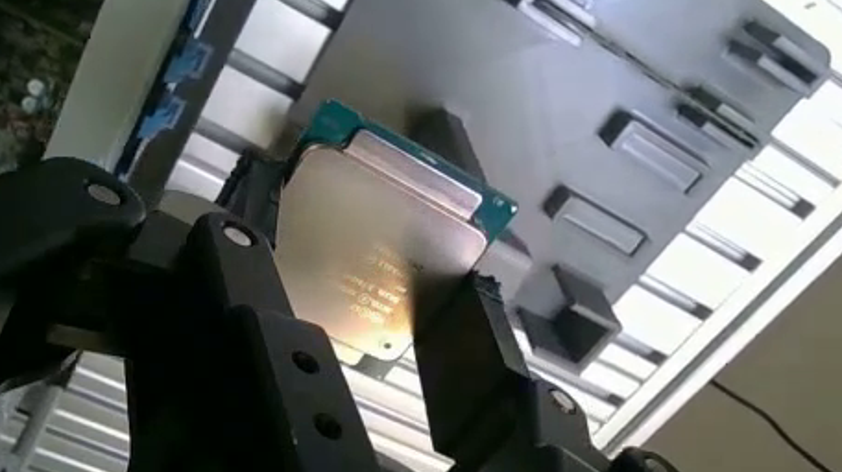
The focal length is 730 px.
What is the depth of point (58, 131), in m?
0.19
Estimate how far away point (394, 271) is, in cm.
14.6
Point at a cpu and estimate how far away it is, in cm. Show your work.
Position in the image: (381, 229)
Opposite edges: (282, 188), (437, 277)
Span in the image = √((437 − 282)² + (277 − 188)²) = 179 px
Physical span ≈ 3.6 cm
Distance = focal length × physical span ÷ span in the image = 730 × 3.6 ÷ 179 = 14.7 cm
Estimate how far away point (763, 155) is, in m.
0.39
